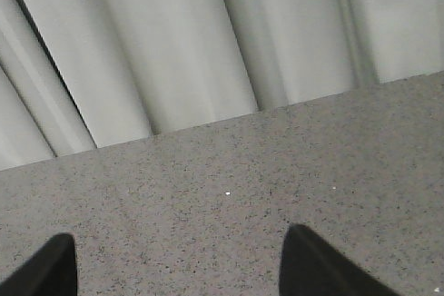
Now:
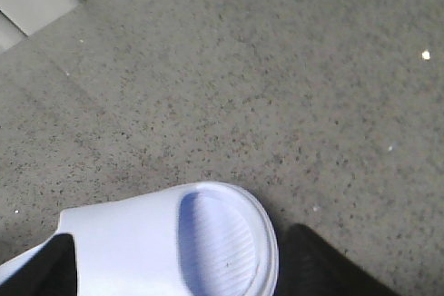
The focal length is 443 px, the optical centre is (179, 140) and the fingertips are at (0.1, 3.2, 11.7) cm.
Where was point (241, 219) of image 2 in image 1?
out of view
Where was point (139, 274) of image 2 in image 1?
out of view
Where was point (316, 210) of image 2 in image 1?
out of view
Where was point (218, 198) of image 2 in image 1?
out of view
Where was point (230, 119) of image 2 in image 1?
[265, 288]
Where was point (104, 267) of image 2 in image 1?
out of view
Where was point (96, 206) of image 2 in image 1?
out of view
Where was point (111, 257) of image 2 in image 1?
out of view
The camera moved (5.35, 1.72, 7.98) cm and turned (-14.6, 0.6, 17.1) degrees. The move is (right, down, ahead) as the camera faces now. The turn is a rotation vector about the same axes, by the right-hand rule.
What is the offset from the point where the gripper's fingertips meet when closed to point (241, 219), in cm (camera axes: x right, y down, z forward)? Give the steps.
Match in image 1: out of view, so can't triangulate
Depth by eye ≈ 25.2 cm
Right of the camera = (x - centre x) * depth / focal length = (241 - 179) * 25.2 / 443 = 3.5 cm
Down from the camera = (y - centre y) * depth / focal length = (219 - 140) * 25.2 / 443 = 4.5 cm
Offset = (right, down, depth) - fingertips = (3.5, 4.5, 25.2) - (0.1, 3.2, 11.7) = (3.4, 1.3, 13.5) cm
Between the fingers? no
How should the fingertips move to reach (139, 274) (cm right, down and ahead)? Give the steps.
Match in image 1: out of view, so can't triangulate
Depth by eye ≈ 23.9 cm
Right of the camera = (x - centre x) * depth / focal length = (139 - 179) * 23.9 / 443 = -2.2 cm
Down from the camera = (y - centre y) * depth / focal length = (274 - 140) * 23.9 / 443 = 7.2 cm
Offset = (right, down, depth) - fingertips = (-2.2, 7.2, 23.9) - (0.1, 3.2, 11.7) = (-2.3, 4.0, 12.2) cm
Between the fingers? no
